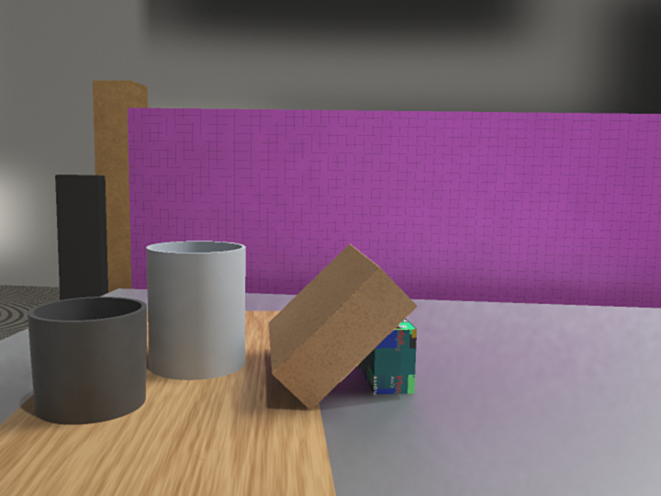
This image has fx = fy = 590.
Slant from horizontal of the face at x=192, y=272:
90°
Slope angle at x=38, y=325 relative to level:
89°
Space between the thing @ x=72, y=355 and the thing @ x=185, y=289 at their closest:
31 millimeters
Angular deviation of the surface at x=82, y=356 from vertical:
2°
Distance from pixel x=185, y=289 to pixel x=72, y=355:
117 millimeters
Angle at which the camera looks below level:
7°
